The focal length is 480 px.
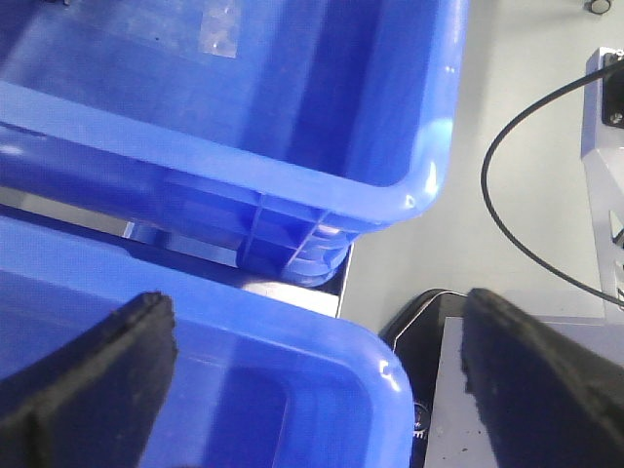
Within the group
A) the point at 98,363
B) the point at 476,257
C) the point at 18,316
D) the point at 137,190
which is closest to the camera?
the point at 98,363

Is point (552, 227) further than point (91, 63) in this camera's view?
Yes

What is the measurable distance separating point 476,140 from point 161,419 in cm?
125.1

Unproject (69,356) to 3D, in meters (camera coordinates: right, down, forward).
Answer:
(-0.041, 0.024, 0.082)

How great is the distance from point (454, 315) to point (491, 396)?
1066 mm

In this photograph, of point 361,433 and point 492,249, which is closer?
point 361,433

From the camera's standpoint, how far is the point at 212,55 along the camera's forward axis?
1.349ft

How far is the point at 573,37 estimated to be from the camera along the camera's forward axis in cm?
155.4

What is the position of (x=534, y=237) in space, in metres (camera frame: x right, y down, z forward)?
(0.591, 0.061, 1.289)

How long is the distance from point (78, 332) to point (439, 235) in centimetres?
105.6

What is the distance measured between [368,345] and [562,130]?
1.450m

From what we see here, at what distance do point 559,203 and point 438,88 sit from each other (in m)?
1.262

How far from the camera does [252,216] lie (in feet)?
0.794

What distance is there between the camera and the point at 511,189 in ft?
4.360

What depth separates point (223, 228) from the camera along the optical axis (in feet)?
0.880

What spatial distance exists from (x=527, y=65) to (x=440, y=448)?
116.3 centimetres

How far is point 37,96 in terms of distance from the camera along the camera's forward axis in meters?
0.189

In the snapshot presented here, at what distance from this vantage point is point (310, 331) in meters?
0.176

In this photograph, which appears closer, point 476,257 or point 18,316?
point 18,316

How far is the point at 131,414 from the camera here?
0.089m

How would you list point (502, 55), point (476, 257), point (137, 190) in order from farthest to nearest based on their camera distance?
point (502, 55) → point (476, 257) → point (137, 190)

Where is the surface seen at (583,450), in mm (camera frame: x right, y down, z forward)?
(37, 32, 66)

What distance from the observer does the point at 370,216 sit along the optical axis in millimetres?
203
